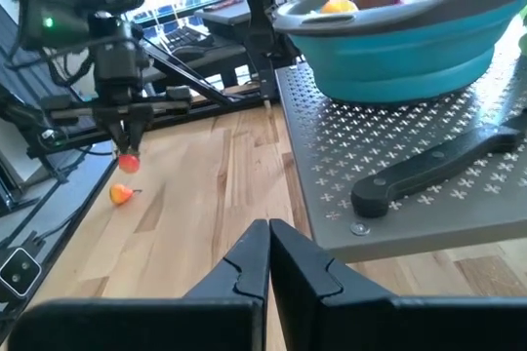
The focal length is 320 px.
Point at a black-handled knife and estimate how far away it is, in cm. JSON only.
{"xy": [436, 165], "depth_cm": 16.3}
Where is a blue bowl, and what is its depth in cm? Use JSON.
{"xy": [386, 64], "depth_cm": 21.1}
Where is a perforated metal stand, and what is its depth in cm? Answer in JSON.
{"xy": [486, 208], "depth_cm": 14.7}
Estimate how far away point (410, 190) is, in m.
0.16
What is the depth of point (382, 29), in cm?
18.2
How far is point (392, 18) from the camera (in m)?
0.17
